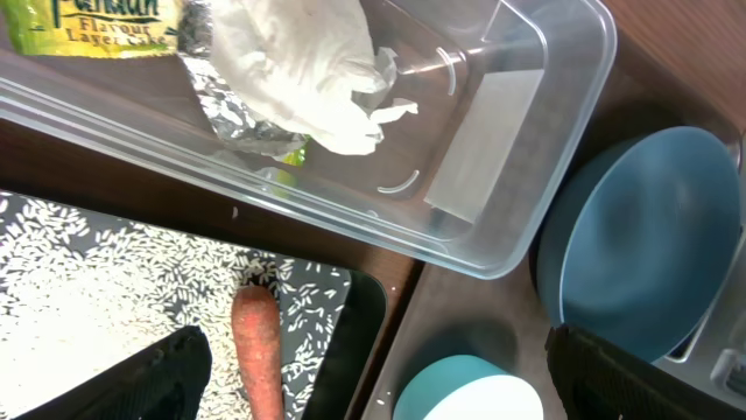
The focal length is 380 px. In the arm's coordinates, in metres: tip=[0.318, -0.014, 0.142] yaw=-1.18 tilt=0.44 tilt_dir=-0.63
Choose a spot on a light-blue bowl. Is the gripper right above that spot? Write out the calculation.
Light-blue bowl: pixel (641, 233)
Going straight down, the gripper lands at: (282, 213)
Error right in the picture: about 0.324 m
Error up in the picture: about -0.044 m
Picture right, in the arm's axes = (cos(yaw), sin(yaw)) = (cos(-1.18), sin(-1.18)) = (0.381, -0.925)
Picture up, in the arm's axes = (-sin(yaw), cos(yaw)) = (0.925, 0.381)
Move = error right * picture right + error up * picture up = 0.324 * (0.381, -0.925) + (-0.044) * (0.925, 0.381) = (0.083, -0.316) m
New position = tip + move = (0.318, -0.014) + (0.083, -0.316) = (0.401, -0.330) m
Length of the move = sqrt(0.083^2 + (-0.316)^2) = 0.327 m
Lined up (within 0.02 m)? 0.327 >= 0.02, so no
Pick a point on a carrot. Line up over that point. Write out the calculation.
Carrot: pixel (254, 314)
Going straight down, the gripper lands at: (282, 213)
Error right in the picture: about -0.021 m
Error up in the picture: about -0.050 m
Picture right, in the arm's axes = (cos(yaw), sin(yaw)) = (cos(-1.18), sin(-1.18)) = (0.381, -0.925)
Picture up, in the arm's axes = (-sin(yaw), cos(yaw)) = (0.925, 0.381)
Move = error right * picture right + error up * picture up = -0.021 * (0.381, -0.925) + (-0.050) * (0.925, 0.381) = (-0.054, 0.000) m
New position = tip + move = (0.318, -0.014) + (-0.054, 0.000) = (0.264, -0.014) m
Length of the move = sqrt((-0.054)^2 + 0.000^2) = 0.054 m
Already lined up (within 0.02 m)? 0.054 >= 0.02, so no
